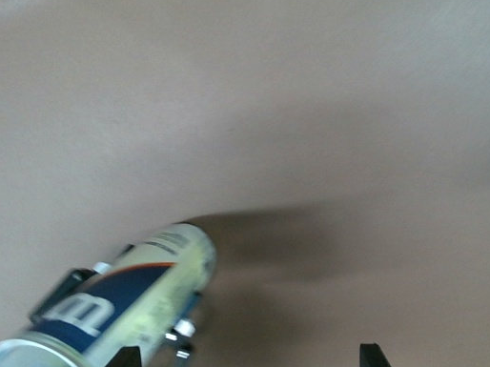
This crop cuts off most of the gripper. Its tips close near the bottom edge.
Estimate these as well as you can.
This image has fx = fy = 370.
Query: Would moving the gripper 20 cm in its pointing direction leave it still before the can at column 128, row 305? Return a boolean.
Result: False
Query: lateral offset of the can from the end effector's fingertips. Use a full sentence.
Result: The horizontal offset in the image from the tool tip to the can is 9.2 cm to the left.
